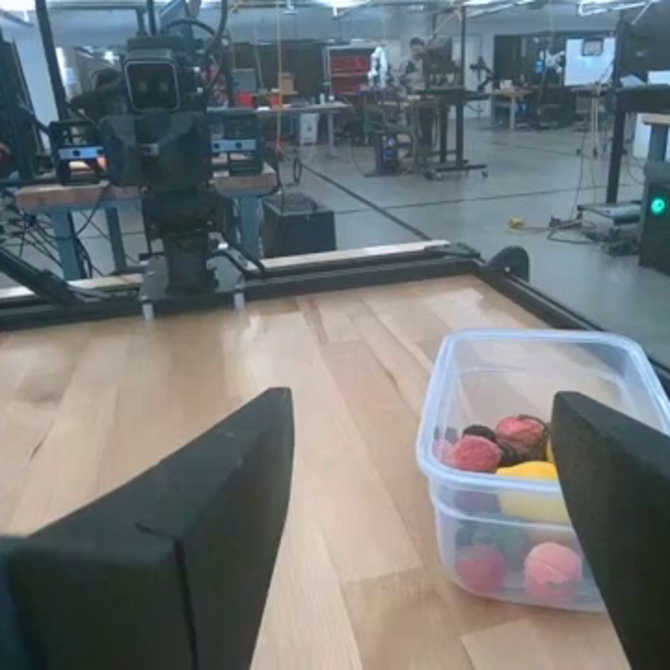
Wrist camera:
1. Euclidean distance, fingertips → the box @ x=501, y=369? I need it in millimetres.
That's about 315 mm.
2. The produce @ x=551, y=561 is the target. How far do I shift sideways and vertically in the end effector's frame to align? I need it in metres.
It's 0.078 m to the right and 0.144 m down.
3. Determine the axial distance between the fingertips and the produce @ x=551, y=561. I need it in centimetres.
13.2 cm in the pointing direction.
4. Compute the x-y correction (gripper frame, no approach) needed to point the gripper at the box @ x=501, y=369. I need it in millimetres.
In the end effector's frame, pointing the fingers straight at the box @ x=501, y=369 calls for a shift of 83 mm to the right and 113 mm down.
